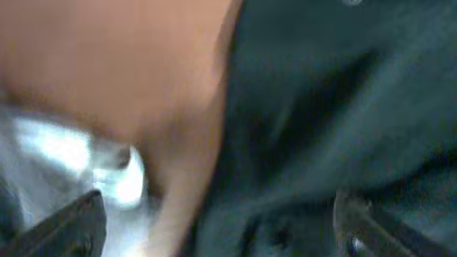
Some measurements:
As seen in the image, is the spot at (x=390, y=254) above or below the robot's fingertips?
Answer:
In the image, the spot at (x=390, y=254) is below the robot's fingertips.
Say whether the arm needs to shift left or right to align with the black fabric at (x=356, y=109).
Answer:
Right, I think.
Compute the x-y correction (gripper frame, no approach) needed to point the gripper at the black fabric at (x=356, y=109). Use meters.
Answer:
Move 0.108m right and 0.036m down.
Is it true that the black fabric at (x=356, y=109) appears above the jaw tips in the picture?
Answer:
Yes.
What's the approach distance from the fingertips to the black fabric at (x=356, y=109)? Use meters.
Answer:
0.135m or so.
